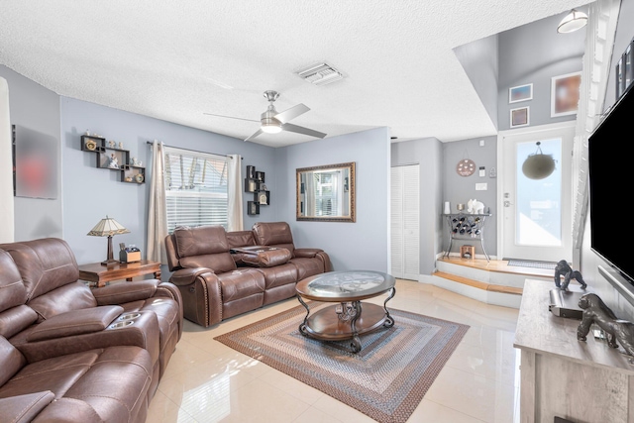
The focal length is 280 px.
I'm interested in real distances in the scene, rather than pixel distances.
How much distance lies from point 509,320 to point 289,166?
13.7 ft

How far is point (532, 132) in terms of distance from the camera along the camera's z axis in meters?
4.47

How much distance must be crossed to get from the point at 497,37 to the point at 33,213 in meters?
6.80

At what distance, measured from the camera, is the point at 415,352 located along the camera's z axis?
99.2 inches

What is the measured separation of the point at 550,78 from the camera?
4375 millimetres

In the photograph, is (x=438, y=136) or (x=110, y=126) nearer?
(x=110, y=126)

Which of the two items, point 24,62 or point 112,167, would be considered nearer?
point 24,62

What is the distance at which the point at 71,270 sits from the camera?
2201mm

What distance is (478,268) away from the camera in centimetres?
420

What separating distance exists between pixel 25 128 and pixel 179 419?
2.98 meters

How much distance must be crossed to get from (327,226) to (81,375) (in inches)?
156

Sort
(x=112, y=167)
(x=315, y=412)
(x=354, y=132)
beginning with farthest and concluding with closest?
1. (x=354, y=132)
2. (x=112, y=167)
3. (x=315, y=412)

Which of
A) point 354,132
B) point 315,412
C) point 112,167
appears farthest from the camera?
point 354,132

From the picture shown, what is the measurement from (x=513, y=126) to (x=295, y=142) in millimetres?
3681

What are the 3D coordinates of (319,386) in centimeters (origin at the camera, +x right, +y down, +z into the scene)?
(2, 127, 206)

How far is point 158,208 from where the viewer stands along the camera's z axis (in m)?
3.86

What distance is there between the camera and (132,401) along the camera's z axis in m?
1.30

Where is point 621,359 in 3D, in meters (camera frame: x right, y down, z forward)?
(1.26, 0.61, 1.17)

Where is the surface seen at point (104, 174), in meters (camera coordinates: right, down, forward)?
(-2.61, -0.45, 3.49)

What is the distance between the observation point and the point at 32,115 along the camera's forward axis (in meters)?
2.79

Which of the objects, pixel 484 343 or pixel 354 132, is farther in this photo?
pixel 354 132

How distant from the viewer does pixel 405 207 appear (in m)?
5.20

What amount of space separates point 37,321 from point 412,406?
242 cm
